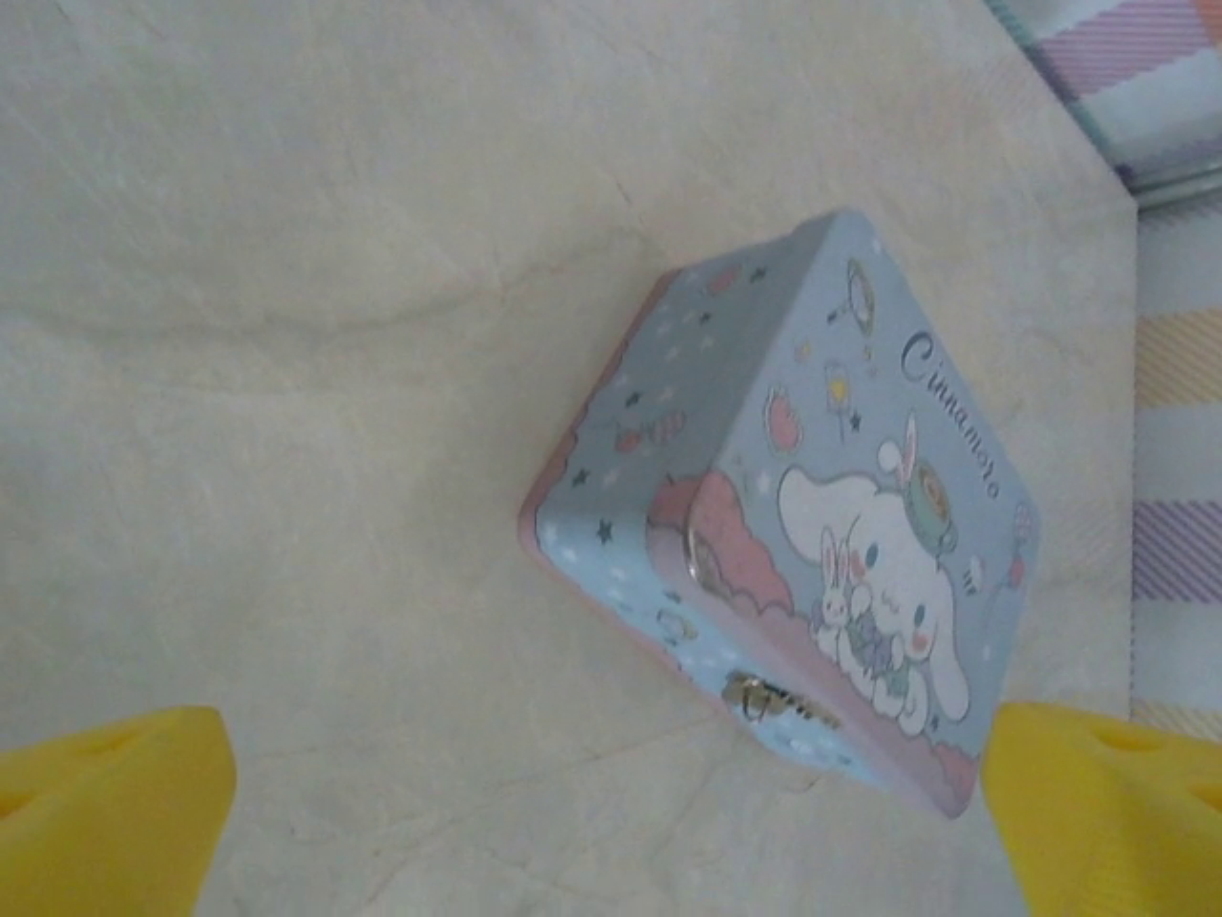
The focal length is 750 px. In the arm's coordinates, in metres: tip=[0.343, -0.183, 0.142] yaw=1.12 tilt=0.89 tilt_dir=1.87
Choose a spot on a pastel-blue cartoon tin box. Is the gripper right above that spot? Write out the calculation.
Pastel-blue cartoon tin box: pixel (839, 516)
Spot straight below the gripper: (270, 643)
Gap right in the image ≈ 0.126 m
Gap up in the image ≈ 0.031 m
Image right, in the arm's axes = (cos(yaw), sin(yaw)) = (cos(1.12), sin(1.12)) = (0.436, 0.900)
Image up, in the arm's axes = (-sin(yaw), cos(yaw)) = (-0.900, 0.436)
Move = gap right × image right + gap up × image up = 0.126 × (0.436, 0.900) + 0.031 × (-0.900, 0.436) = (0.027, 0.127) m
New position = tip + move = (0.343, -0.183) + (0.027, 0.127) = (0.370, -0.056) m
Length of the move = √(0.027² + 0.127²) = 0.130 m
Lined up (within 0.02 m)? 0.130 ≥ 0.02, so no
